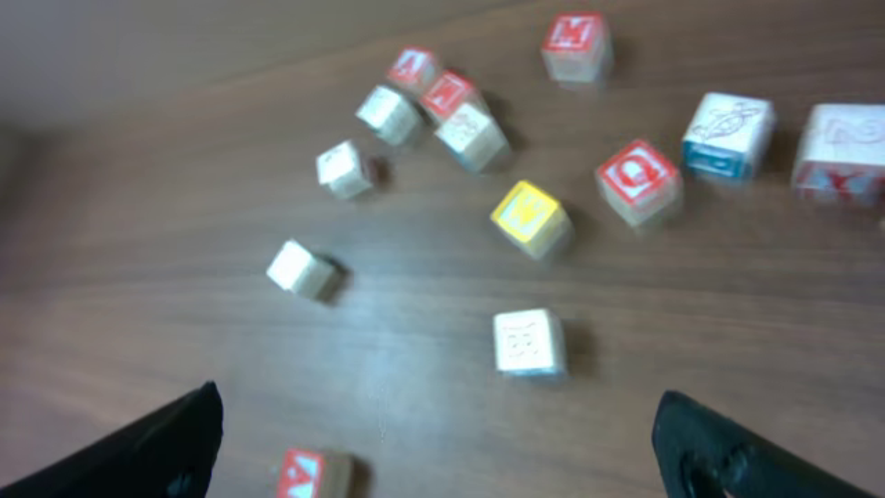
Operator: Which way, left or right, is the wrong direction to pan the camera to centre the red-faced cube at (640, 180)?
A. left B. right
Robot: A
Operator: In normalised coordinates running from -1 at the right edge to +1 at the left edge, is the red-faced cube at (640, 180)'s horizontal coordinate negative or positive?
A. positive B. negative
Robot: B
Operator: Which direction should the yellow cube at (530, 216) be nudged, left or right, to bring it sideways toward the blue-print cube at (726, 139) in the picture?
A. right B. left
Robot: A
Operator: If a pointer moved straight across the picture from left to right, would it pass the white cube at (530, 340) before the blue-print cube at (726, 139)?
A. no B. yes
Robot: B
